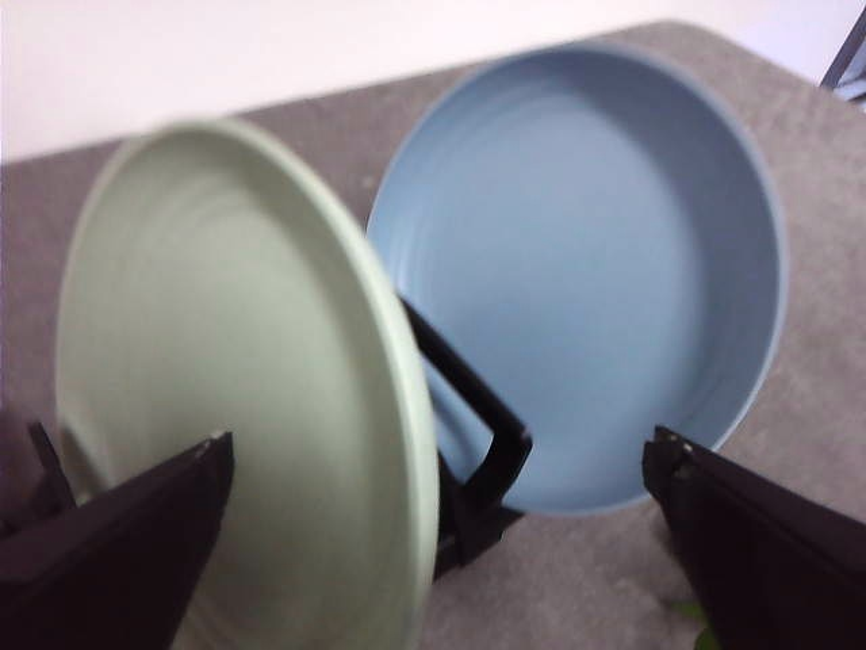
the plate at (575, 217) lateral position vs fingertips (cm):
6 right
the plate at (575, 217) ahead of fingertips along the approach axis (cm):
16
gripper-frame vertical shift to the plate at (575, 217) (cm):
2 up
